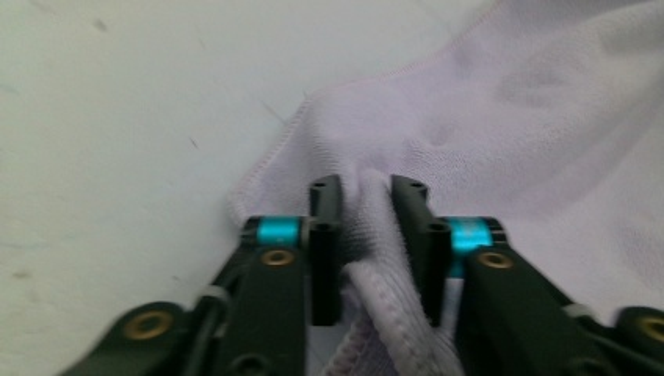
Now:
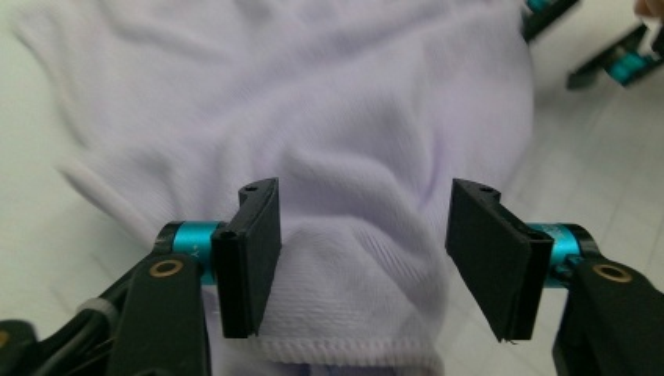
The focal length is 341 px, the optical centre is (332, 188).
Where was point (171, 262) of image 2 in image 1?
on the gripper
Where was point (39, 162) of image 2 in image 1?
[116, 194]
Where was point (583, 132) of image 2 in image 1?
out of view
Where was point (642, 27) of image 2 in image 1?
out of view
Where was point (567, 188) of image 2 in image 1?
out of view
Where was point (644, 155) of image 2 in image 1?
out of view
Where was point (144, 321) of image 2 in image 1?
on the gripper
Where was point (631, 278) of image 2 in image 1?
on the gripper
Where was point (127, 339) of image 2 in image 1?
on the gripper
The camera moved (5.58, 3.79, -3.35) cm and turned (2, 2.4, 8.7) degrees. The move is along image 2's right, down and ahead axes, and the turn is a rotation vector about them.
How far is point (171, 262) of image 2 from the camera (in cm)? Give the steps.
Match in image 1: it moves with the camera, so can't triangulate
Depth by eye ≈ 7.0 cm
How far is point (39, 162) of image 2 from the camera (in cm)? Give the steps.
Match in image 1: (116, 194)
Lens distortion: small
With the camera's turn undone = (116, 194) rotated by (-2, -2.4, -8.7) degrees = (99, 241)
Shift in y = 241 - 162 = 79 px
Pixels from centre = 241 - 188 = 53 px
Depth = (focal length * move down - pixels from centre * move ahead) / shift = (341 * 3.79 - 53 * (-3.35)) / 79 = (1292.39 - (-177.55)) / 79 = 1469.94 / 79 = 18.6 cm
